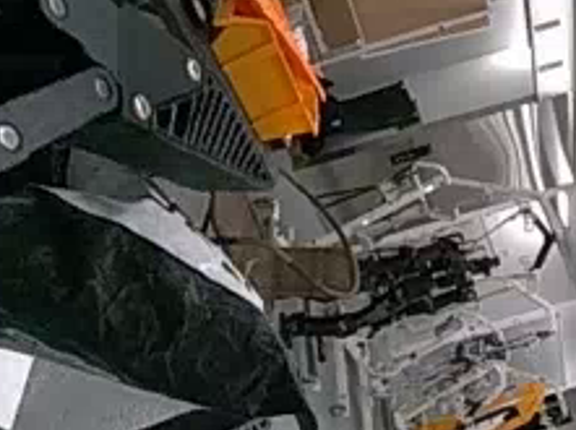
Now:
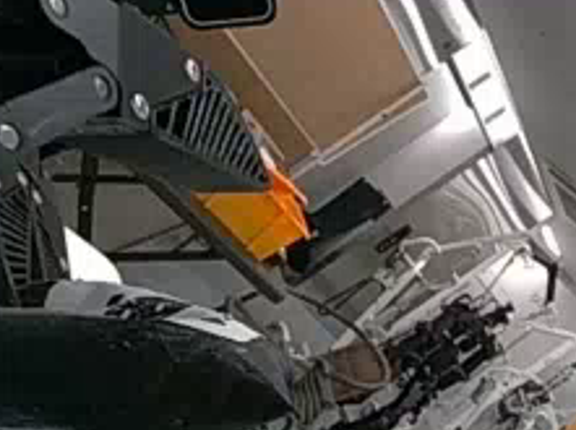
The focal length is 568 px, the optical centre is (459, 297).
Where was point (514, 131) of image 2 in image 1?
[564, 89]
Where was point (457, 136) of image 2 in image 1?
[507, 74]
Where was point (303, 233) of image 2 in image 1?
[313, 127]
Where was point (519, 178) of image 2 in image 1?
[554, 137]
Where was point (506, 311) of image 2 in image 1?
[491, 263]
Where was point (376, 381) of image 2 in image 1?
[342, 291]
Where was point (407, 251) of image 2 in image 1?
[419, 172]
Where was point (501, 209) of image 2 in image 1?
[526, 161]
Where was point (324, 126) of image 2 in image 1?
[379, 18]
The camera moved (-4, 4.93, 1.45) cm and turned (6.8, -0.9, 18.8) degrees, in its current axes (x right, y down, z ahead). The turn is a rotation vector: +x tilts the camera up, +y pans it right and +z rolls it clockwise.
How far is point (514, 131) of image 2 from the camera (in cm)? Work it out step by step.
Same point in image 1: (564, 89)
Lens distortion: small
With the camera's turn undone = (564, 89) rotated by (-6.8, 0.9, -18.8) degrees = (510, 138)
Shift in y = 138 - 131 = 7 px, too small to triangulate
Depth by eye: about 590.0 cm
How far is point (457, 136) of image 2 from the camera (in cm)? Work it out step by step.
Same point in image 1: (507, 74)
Lens distortion: small
With the camera's turn undone = (507, 74) rotated by (-6.8, 0.9, -18.8) degrees = (453, 143)
Shift in y = 143 - 136 = 7 px, too small to triangulate
Depth by eye: about 609.5 cm
